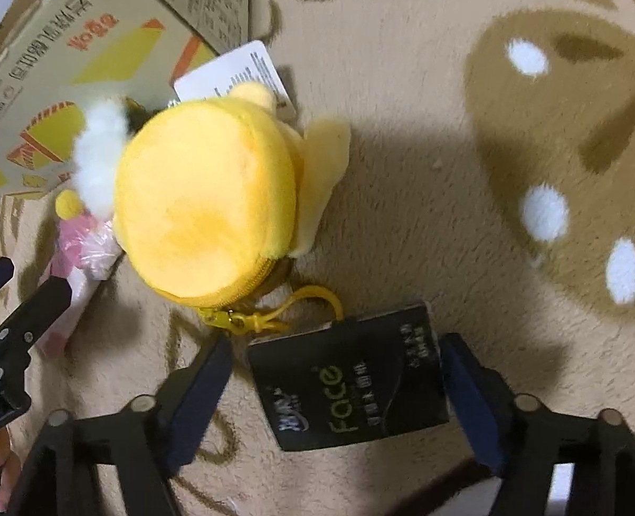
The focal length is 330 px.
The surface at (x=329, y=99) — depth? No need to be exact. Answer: The estimated depth of the surface at (x=329, y=99) from the camera is 13 cm.
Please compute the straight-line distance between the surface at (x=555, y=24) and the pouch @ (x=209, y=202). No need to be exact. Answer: The surface at (x=555, y=24) and the pouch @ (x=209, y=202) are 18 cm apart.
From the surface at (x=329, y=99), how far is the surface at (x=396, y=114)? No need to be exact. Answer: The straight-line distance between the surface at (x=329, y=99) and the surface at (x=396, y=114) is 3 cm.
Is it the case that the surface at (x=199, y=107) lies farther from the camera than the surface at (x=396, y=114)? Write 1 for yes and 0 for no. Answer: 0
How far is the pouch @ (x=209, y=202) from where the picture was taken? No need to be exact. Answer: The camera sees the pouch @ (x=209, y=202) at a depth of 9 cm.
